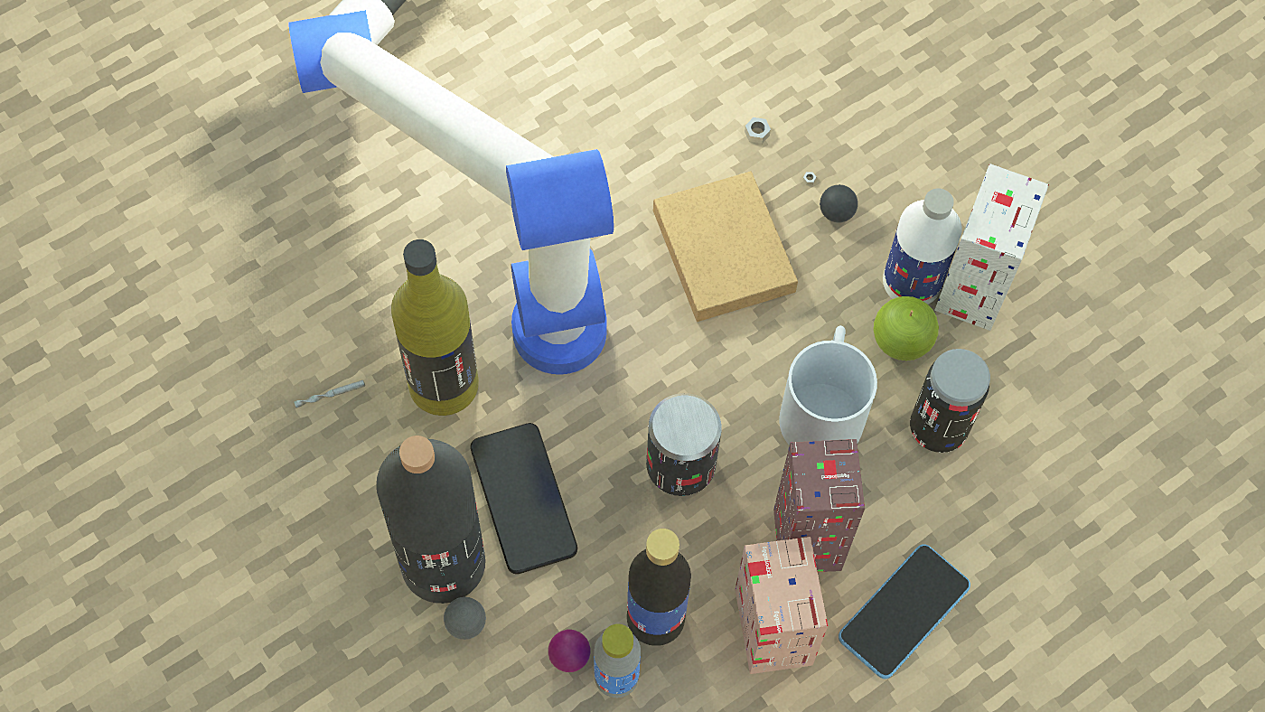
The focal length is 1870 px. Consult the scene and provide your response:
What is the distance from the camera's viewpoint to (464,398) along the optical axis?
1988 mm

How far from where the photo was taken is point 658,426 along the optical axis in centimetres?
188.4

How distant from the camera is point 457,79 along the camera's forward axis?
2182 mm

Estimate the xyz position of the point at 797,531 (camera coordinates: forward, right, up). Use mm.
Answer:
(1815, 160, -171)

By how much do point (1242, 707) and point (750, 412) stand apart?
585mm

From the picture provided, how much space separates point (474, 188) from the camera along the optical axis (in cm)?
212.1

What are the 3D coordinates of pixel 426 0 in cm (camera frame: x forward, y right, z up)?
(222.7, -24.5, 42.4)

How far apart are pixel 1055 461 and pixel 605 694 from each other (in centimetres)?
54.3

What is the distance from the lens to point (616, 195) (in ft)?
6.96

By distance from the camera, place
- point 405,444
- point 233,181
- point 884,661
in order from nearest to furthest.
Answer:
1. point 405,444
2. point 884,661
3. point 233,181

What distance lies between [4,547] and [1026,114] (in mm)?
1233

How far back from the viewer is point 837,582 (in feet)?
6.34

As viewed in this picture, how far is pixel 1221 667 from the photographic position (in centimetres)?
190.2

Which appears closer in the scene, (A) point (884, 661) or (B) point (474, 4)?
(A) point (884, 661)

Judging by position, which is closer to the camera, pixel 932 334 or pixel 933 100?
pixel 932 334

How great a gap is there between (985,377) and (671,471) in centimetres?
33.1

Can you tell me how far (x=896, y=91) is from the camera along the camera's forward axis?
86.00 inches
